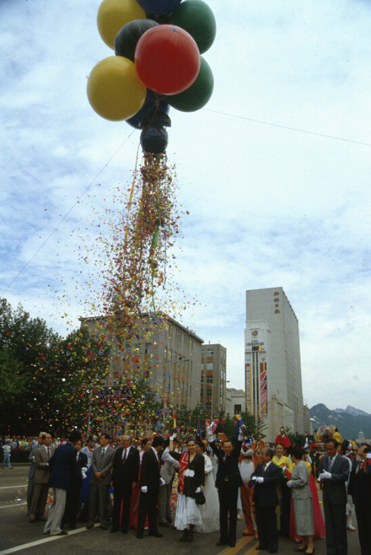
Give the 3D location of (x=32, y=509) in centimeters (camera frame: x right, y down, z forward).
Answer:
(-271, 412, 718)

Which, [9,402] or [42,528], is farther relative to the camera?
[9,402]

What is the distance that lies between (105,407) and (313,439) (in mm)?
5926

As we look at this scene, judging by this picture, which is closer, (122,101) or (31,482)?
(122,101)

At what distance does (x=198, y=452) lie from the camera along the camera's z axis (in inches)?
287

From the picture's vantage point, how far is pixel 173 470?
8.11 meters

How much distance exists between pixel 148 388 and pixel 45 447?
296 centimetres

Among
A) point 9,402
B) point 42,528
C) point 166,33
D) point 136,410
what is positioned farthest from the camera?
point 9,402

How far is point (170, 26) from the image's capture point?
547cm

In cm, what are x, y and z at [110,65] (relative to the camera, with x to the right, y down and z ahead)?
(-109, -308, 588)

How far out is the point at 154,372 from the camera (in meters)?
39.0

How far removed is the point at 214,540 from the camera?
21.4 feet

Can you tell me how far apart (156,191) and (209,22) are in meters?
2.93

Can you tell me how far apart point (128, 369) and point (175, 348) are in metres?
38.0

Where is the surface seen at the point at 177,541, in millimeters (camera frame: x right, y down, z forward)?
(-133, 4137, 6340)

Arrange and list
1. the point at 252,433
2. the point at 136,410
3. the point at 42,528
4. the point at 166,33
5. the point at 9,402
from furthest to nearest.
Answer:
the point at 252,433 > the point at 9,402 > the point at 136,410 > the point at 42,528 > the point at 166,33

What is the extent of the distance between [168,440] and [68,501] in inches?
101

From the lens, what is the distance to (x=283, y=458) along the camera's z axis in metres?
7.41

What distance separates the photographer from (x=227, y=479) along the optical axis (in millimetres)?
6652

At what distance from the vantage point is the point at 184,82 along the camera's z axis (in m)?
5.80

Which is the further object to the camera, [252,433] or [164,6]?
[252,433]

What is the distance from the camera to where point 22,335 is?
29609 mm

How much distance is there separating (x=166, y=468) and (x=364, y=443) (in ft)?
12.5
